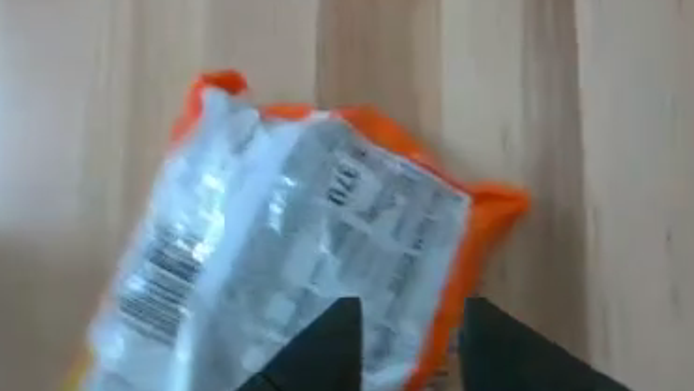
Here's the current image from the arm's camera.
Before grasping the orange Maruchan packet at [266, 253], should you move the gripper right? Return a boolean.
False
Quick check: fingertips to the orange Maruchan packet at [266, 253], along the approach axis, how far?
4.8 cm.
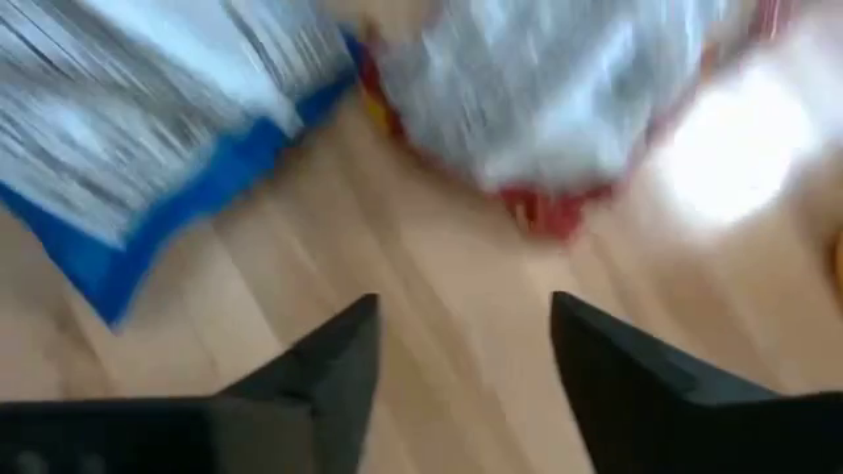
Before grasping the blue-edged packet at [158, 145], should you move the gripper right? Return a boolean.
False
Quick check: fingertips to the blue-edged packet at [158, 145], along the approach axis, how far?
1.6 cm.
